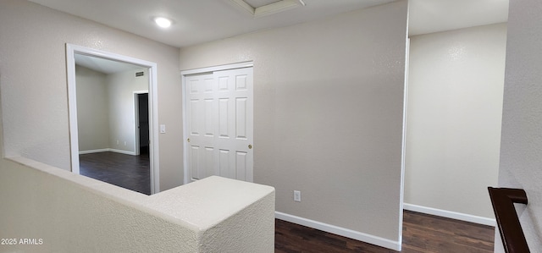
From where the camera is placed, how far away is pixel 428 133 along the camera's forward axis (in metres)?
2.74

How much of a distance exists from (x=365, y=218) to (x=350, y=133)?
86 centimetres

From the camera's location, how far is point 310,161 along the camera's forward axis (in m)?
2.39

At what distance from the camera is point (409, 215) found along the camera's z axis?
8.89ft

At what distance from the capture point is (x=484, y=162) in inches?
96.1

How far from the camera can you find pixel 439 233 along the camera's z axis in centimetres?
227

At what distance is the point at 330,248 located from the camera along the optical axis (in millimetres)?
2029

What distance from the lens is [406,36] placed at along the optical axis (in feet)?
6.19

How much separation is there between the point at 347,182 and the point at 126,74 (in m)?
6.99

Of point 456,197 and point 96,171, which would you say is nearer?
point 456,197

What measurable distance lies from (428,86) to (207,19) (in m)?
2.79

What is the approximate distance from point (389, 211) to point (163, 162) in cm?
294

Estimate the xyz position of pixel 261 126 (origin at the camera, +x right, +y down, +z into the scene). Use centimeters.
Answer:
(-12, 0, 271)

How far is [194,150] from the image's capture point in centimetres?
338

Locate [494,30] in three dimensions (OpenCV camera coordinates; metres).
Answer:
(2.46, -1.06, 2.36)

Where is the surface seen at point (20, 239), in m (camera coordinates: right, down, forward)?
(-1.93, 0.87, 1.65)

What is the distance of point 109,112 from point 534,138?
8.86 metres

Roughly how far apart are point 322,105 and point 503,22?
2142mm

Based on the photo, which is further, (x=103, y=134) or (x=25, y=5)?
(x=103, y=134)

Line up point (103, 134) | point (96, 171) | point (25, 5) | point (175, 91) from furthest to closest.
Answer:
point (103, 134) → point (96, 171) → point (175, 91) → point (25, 5)

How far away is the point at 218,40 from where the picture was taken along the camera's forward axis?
116 inches

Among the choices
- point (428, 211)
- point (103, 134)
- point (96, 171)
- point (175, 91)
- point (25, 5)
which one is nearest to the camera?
point (25, 5)
